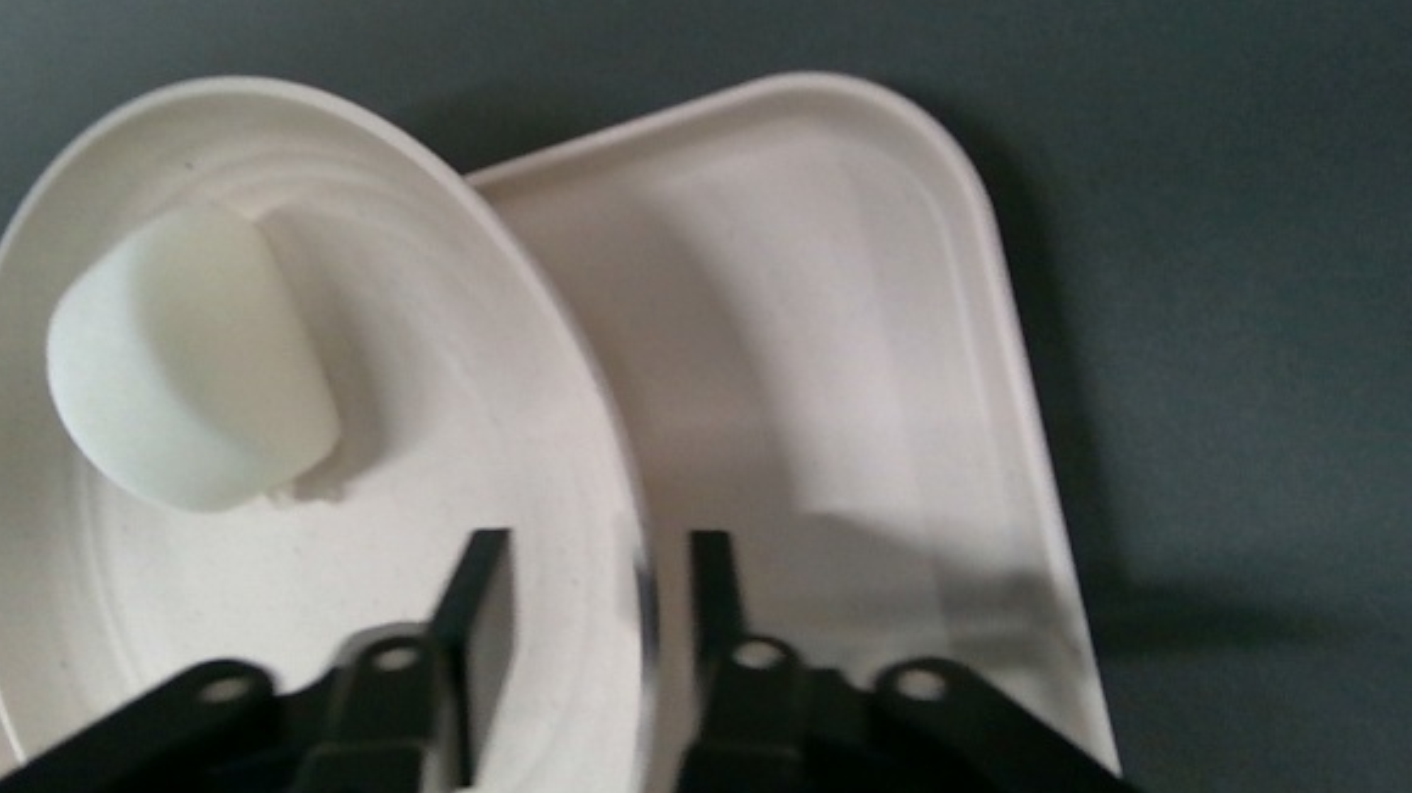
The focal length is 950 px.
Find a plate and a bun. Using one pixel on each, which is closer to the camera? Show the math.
Plate: pixel (147, 628), depth ~ 24.2 cm
Bun: pixel (188, 363), depth ~ 17.8 cm
Comparison: 17.8 < 24.2
Answer: bun
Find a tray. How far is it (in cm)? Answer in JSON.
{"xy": [828, 383], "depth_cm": 17.7}
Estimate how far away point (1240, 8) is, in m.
0.153
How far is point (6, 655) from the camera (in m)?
0.232
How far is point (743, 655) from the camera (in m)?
0.119
